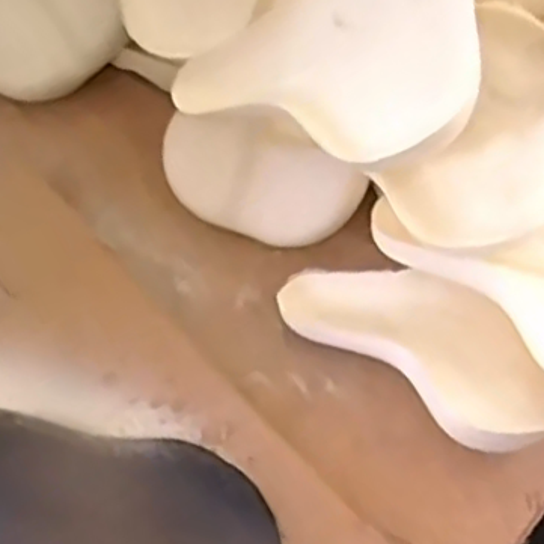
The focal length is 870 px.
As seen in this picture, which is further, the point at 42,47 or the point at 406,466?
the point at 42,47

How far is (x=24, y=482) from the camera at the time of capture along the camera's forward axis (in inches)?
28.07

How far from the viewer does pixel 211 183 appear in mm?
836

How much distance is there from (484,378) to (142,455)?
29.0cm

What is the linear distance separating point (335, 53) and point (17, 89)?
15.65 inches

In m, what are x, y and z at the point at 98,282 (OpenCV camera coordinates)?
(-0.164, 0.010, 0.823)

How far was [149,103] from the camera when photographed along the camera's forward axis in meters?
0.918

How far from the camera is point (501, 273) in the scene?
0.738 metres

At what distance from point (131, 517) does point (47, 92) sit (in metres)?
0.475

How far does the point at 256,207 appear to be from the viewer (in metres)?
0.828

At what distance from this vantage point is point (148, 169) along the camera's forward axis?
0.873 metres

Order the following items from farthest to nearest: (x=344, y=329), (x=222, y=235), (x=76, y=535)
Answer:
(x=222, y=235), (x=344, y=329), (x=76, y=535)

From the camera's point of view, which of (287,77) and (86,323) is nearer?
(287,77)

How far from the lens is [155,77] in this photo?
0.939m

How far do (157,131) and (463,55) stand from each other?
1.145 feet

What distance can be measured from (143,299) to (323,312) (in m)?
0.172

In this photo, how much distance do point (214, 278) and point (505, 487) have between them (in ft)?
1.055

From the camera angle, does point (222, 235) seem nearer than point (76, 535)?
No

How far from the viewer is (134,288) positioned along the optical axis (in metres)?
0.819

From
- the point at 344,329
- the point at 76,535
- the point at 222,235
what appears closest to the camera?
the point at 76,535

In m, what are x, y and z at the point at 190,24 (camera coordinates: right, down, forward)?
(-0.071, -0.215, 0.768)

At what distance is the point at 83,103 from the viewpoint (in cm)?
94.5

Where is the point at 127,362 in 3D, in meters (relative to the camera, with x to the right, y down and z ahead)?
(-0.130, 0.081, 0.780)
